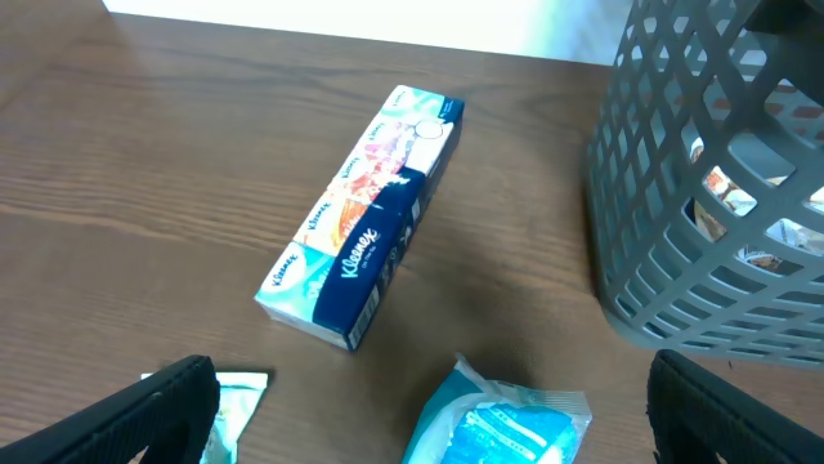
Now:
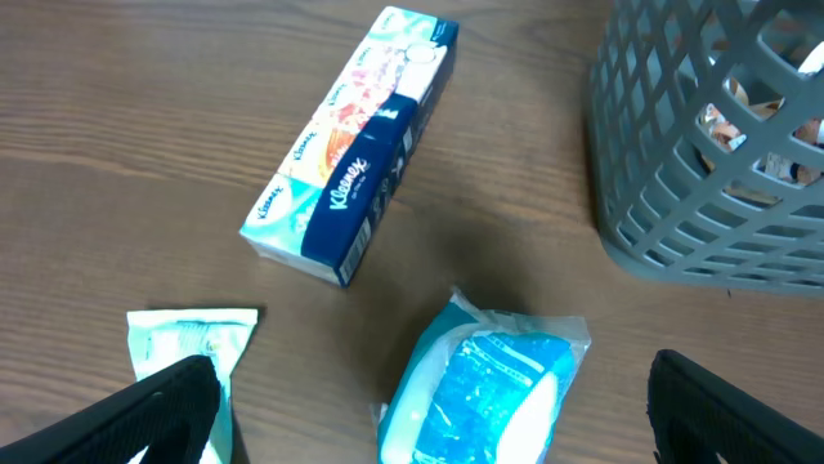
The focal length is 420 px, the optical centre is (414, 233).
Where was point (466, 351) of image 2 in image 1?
[470, 422]
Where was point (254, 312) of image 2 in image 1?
[264, 376]
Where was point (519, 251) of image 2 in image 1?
[522, 319]
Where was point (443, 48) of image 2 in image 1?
[450, 124]
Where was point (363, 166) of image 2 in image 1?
[374, 237]
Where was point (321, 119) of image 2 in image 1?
[335, 190]
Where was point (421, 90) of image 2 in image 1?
[429, 164]
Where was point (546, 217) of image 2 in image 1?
[548, 284]
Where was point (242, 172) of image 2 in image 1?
[258, 236]
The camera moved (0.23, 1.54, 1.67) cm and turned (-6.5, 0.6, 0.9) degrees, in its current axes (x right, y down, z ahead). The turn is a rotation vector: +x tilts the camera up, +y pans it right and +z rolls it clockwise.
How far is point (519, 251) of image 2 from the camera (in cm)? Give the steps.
Same point in image 1: (522, 319)
Lens distortion: small
With the camera's turn undone = (522, 319) rotated by (6.5, -0.6, -0.9) degrees = (517, 268)
Disparity in y = 268 - 251 = 17 px
Pixels from centre = 268 - 233 = 35 px
Depth = (focal length * move down - pixels from centre * move ahead) / disparity = (420 * 1.54 - 35 * 1.67) / 17 = (646.8 - 58.45) / 17 = 588.35 / 17 = 34.6 cm
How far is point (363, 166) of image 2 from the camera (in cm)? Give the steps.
Same point in image 1: (374, 237)
Lens distortion: small
With the camera's turn undone = (374, 237) rotated by (6.5, -0.6, -0.9) degrees = (369, 190)
Disparity in y = 190 - 166 = 24 px
Pixels from centre = 190 - 233 = -43 px
Depth = (focal length * move down - pixels from centre * move ahead) / disparity = (420 * 1.54 - (-43) * 1.67) / 24 = (646.8 - (-71.81)) / 24 = 718.61 / 24 = 29.9 cm
